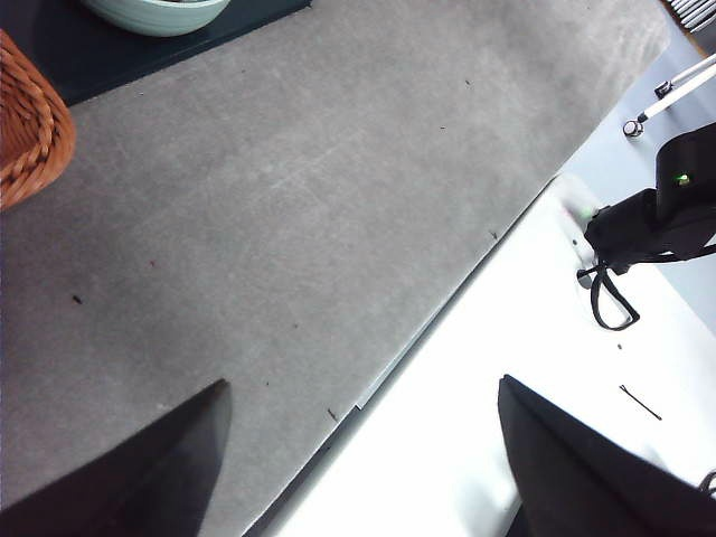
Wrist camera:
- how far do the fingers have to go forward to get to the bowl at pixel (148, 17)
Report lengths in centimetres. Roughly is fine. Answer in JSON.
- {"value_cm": 22}
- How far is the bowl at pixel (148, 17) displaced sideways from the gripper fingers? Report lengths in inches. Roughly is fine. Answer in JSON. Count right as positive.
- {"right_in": -5}
